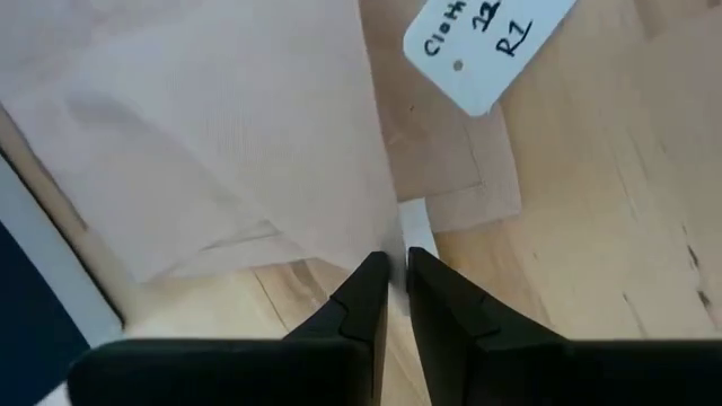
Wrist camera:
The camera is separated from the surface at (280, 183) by 16.0 centimeters.
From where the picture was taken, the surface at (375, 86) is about 13.2 centimeters away.
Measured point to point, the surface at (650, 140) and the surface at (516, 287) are 6.4 centimeters apart.
